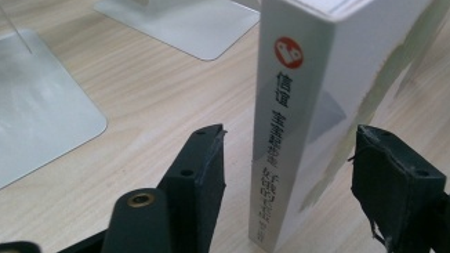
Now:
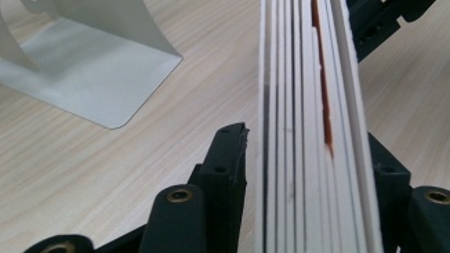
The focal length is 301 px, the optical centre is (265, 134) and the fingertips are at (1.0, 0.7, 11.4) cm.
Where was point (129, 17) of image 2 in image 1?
out of view
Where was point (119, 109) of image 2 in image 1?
[210, 46]
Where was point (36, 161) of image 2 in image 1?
[140, 76]
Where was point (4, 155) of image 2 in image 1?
[113, 69]
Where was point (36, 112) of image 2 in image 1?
[138, 40]
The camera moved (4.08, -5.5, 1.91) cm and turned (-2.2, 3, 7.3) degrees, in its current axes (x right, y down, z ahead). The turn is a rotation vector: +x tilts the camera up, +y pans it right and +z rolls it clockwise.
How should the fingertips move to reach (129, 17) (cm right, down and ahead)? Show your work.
Same point in image 1: out of view, so can't triangulate
Depth by eye ≈ 24.2 cm
Right of the camera = (x - centre x) × depth / focal length = (129 - 265) × 24.2 / 301 = -10.9 cm
Down from the camera = (y - centre y) × depth / focal length = (17 - 134) × 24.2 / 301 = -9.4 cm
Offset = (right, down, depth) - fingertips = (-10.9, -9.4, 24.2) - (1.0, 0.7, 11.4) = (-11.9, -10.1, 12.8) cm
If I closed now, would that point be between the fingertips? no
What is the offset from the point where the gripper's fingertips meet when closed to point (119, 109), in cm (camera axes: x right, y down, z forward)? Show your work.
Same point in image 1: (210, 46)
Lens distortion: small
Corrected for the turn = (210, 46) rotated by (2.2, -3, -7.3) degrees = (181, 41)
Disparity in y = 41 - 109 = -68 px
Pixels from centre = 41 - 134 = -93 px
Depth = (focal length × move down - pixels from centre × move ahead) / disparity = (301 × (-5.5) - (-93) × 1.91) / (-68) = (-1655.5 - (-177.63)) / (-68) = -1477.87 / (-68) = 21.7 cm
Right of the camera = (x - centre x) × depth / focal length = (119 - 265) × 21.7 / 301 = -10.5 cm
Down from the camera = (y - centre y) × depth / focal length = (109 - 134) × 21.7 / 301 = -1.8 cm
Offset = (right, down, depth) - fingertips = (-10.5, -1.8, 21.7) - (1.0, 0.7, 11.4) = (-11.5, -2.5, 10.3) cm
If I closed now, would that point be between the fingertips? no
